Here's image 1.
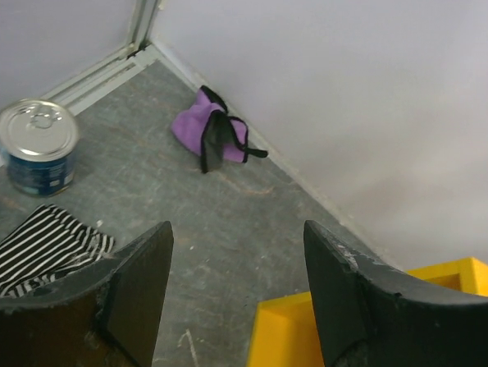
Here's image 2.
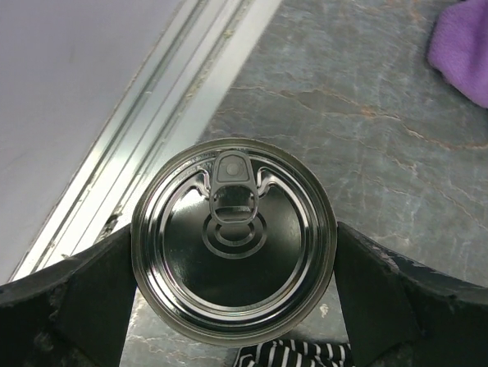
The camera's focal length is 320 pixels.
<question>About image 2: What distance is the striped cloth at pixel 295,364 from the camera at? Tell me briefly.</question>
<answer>Maybe 215 millimeters.</answer>
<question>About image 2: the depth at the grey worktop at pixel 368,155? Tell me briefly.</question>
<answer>Roughly 250 millimeters from the viewpoint.</answer>
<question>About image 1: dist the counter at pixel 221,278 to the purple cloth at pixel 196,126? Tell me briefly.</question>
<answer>It's about 258 millimeters.</answer>
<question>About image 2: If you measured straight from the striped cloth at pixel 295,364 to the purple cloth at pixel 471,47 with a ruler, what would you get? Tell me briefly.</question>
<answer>Around 252 millimeters, point to point.</answer>
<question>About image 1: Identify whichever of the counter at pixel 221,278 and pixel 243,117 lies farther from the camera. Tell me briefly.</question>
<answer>The more distant is pixel 243,117.</answer>
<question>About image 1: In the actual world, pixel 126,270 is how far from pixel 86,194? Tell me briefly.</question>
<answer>Just about 432 millimeters.</answer>
